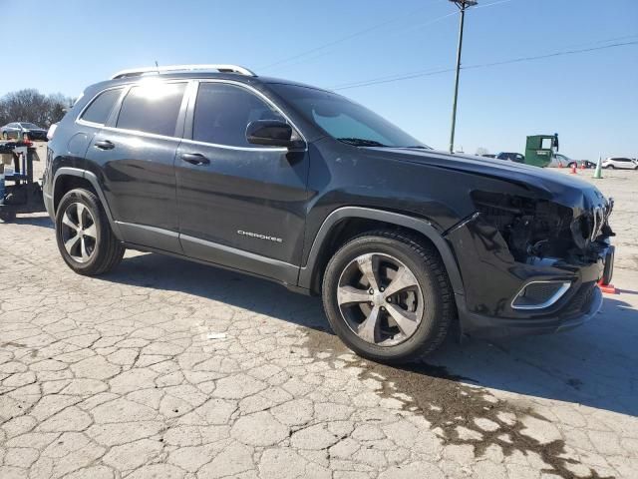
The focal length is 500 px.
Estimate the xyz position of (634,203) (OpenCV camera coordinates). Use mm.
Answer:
(7748, -893, 12203)

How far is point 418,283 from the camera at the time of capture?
295 cm

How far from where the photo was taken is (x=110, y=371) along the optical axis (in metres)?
2.92

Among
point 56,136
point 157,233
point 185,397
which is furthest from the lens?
point 56,136

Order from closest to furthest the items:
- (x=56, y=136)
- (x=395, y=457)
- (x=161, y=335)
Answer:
(x=395, y=457) < (x=161, y=335) < (x=56, y=136)

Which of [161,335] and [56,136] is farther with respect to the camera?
[56,136]

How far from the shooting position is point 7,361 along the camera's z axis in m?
2.98

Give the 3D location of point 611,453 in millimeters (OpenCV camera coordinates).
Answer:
(1374, 1004, 2334)

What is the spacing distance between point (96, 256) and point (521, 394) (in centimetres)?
376

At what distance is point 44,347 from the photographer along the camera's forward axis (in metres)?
3.20

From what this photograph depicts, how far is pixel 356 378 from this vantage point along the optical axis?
9.82 ft

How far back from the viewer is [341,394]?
279 cm

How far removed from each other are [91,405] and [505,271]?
7.55 feet

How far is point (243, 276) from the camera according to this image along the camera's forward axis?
16.5ft

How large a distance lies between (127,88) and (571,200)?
3.83 metres

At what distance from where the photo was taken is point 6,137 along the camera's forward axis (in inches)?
1346

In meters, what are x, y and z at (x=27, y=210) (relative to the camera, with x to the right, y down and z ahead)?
(-4.64, -0.47, 7.91)

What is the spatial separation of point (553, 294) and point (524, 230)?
1.39ft

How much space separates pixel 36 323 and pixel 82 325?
33cm

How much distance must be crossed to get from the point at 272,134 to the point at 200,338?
149cm

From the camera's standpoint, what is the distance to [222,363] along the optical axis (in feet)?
10.2

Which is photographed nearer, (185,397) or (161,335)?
(185,397)

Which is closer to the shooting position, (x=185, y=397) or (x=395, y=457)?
(x=395, y=457)
